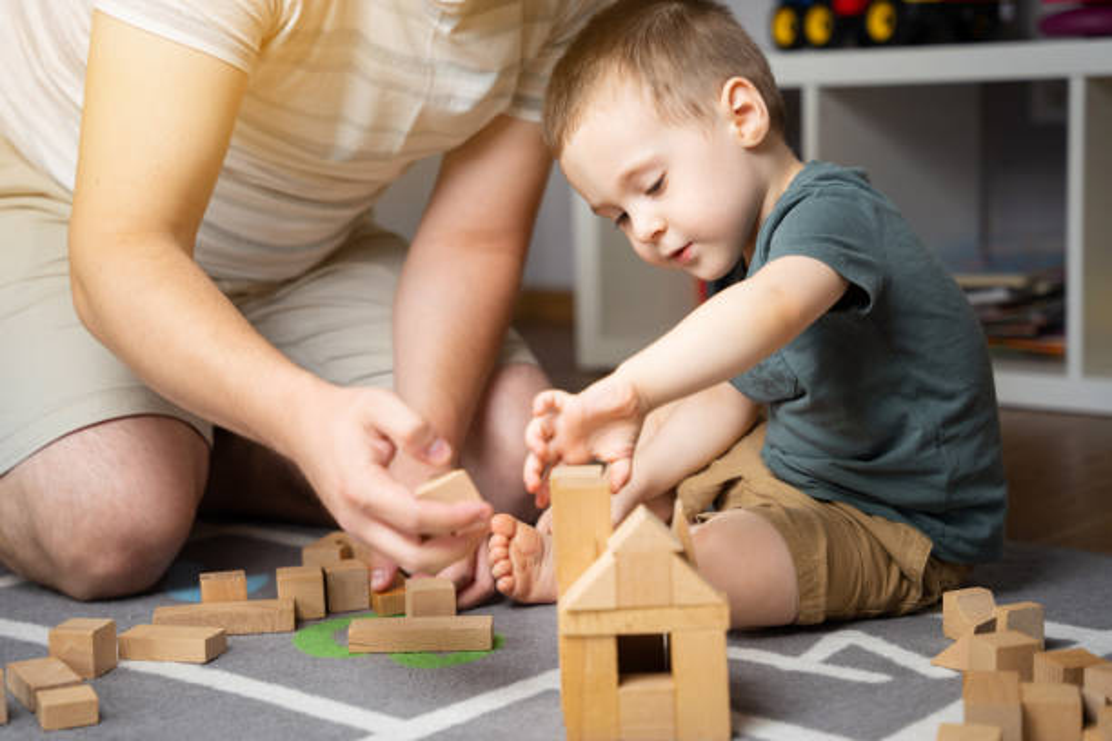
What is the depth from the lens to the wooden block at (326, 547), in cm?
130.0
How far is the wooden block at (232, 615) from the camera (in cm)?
116.1
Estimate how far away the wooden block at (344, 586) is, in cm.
122.5
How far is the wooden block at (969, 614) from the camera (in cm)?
108.8
